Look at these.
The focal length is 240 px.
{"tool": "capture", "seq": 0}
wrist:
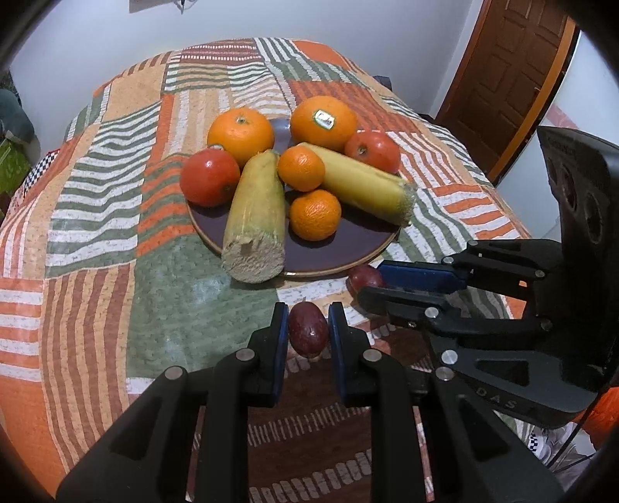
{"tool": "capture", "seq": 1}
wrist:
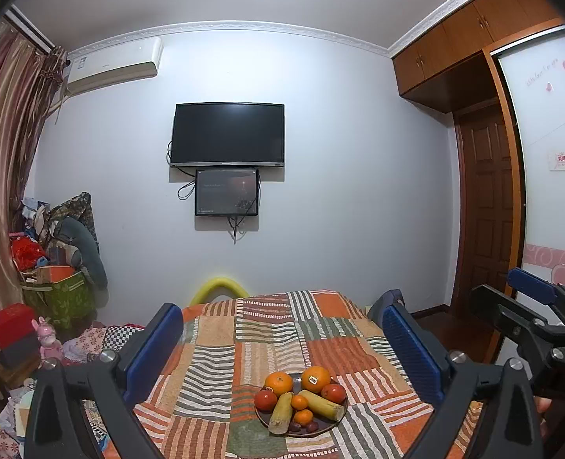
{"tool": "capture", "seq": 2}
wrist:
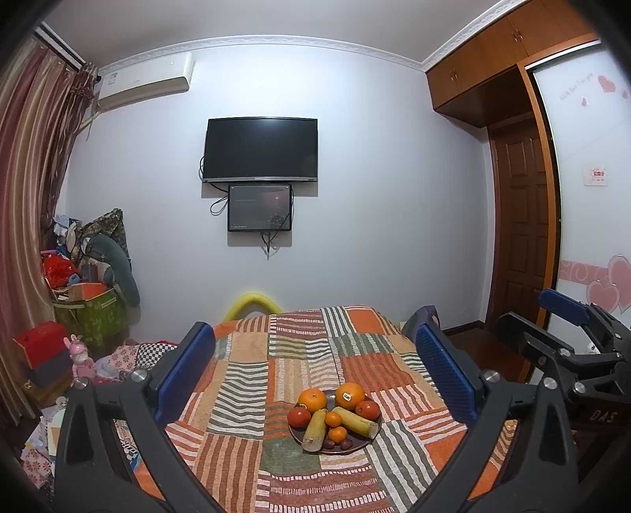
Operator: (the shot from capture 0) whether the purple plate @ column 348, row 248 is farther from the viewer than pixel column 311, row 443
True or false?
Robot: True.
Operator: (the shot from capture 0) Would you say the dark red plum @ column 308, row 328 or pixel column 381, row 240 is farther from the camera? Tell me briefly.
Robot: Probably pixel column 381, row 240.
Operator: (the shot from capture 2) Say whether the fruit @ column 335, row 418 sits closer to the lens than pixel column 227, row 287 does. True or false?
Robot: True.
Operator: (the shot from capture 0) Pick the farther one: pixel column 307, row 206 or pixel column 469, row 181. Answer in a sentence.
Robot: My answer is pixel column 469, row 181.
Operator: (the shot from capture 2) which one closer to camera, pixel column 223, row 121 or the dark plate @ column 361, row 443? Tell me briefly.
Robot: The dark plate @ column 361, row 443, it seems.
